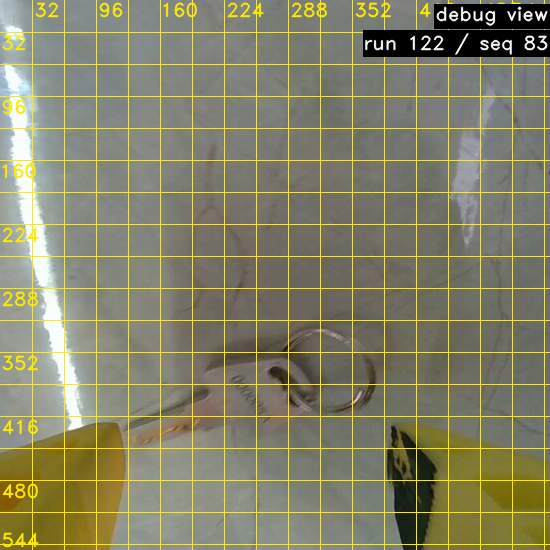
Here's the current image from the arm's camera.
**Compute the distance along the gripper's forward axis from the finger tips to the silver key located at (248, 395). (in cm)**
1.6

